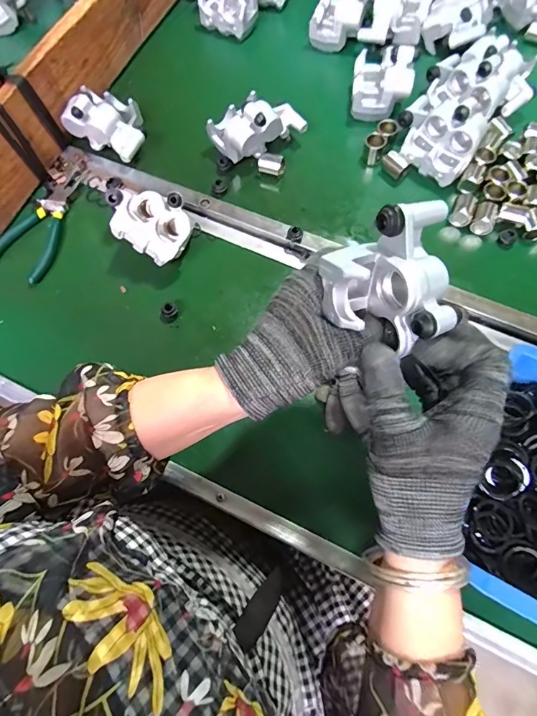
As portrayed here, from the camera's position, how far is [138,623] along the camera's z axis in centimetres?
20.7

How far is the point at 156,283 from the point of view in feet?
1.510

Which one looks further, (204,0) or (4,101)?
(204,0)

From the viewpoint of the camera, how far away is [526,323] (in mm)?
417

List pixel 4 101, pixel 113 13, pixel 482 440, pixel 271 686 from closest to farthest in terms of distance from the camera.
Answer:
1. pixel 482 440
2. pixel 271 686
3. pixel 4 101
4. pixel 113 13

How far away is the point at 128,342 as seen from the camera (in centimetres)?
44.7

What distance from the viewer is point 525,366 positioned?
368 mm

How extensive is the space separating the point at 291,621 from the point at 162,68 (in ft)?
2.436

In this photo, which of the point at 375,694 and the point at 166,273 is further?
the point at 166,273

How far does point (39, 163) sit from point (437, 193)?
48.5cm

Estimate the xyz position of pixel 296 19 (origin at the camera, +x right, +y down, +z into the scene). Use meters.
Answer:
(0.042, -0.514, 0.610)

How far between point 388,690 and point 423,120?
0.538 metres

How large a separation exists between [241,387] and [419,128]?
0.414 metres

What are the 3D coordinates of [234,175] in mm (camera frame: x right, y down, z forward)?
(-44, -235, 518)

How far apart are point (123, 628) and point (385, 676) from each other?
148mm

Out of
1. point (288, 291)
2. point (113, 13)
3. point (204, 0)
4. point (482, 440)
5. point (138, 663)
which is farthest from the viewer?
point (204, 0)

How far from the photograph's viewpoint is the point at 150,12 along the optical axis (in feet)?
1.860

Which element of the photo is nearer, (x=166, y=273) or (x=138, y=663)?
(x=138, y=663)

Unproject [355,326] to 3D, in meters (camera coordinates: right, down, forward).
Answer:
(0.053, -0.020, 0.248)

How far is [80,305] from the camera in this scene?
17.81 inches

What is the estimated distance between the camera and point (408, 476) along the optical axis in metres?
0.225

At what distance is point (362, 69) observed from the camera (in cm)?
50.4

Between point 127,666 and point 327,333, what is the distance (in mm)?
200
